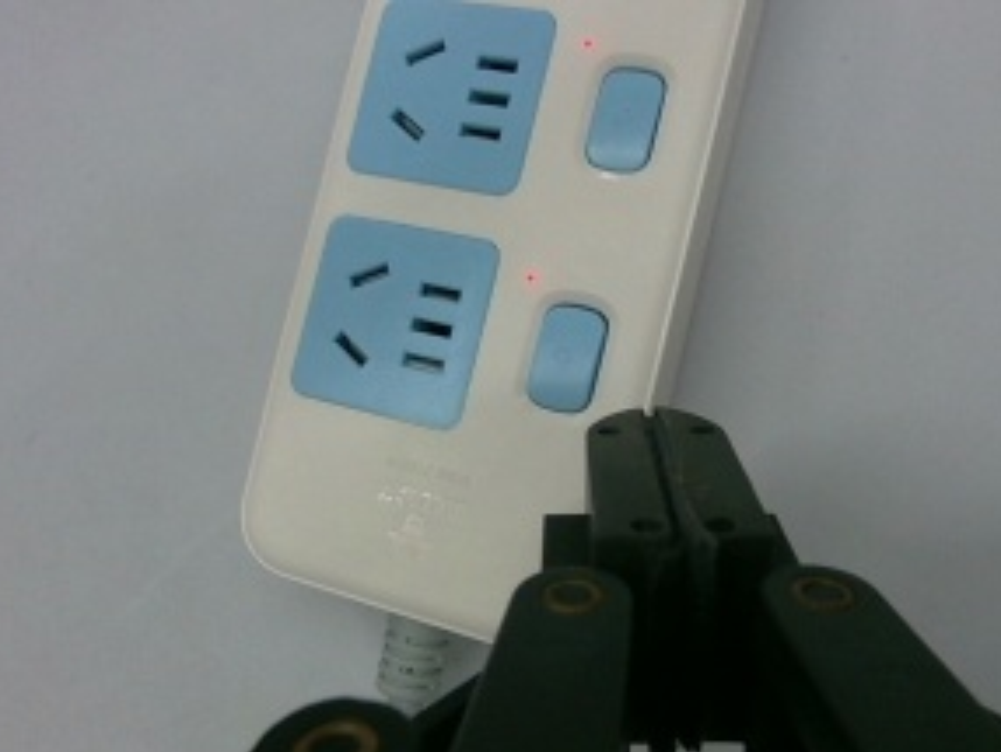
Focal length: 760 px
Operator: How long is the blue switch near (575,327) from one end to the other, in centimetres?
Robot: It comes to about 1.8 cm.
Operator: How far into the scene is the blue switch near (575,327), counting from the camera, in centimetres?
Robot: Close to 12.9 cm.
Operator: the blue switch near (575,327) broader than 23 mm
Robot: no
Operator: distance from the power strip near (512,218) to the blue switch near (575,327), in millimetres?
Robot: About 23 mm apart.
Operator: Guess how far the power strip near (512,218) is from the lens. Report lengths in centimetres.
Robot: Its depth is about 13.2 cm.
